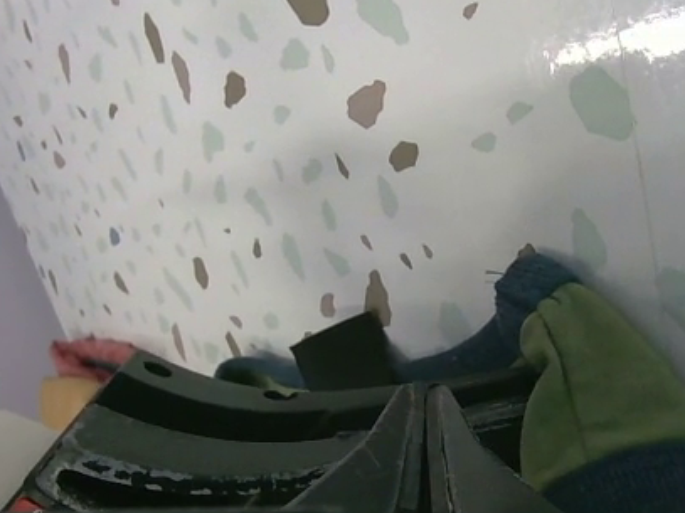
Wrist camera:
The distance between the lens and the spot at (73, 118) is 0.414 metres.
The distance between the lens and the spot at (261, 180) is 0.274 metres.
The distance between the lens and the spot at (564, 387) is 0.148 metres.
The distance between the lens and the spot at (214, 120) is 0.286 metres.
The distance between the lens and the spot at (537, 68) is 0.157 metres.
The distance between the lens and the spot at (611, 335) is 0.151 metres.
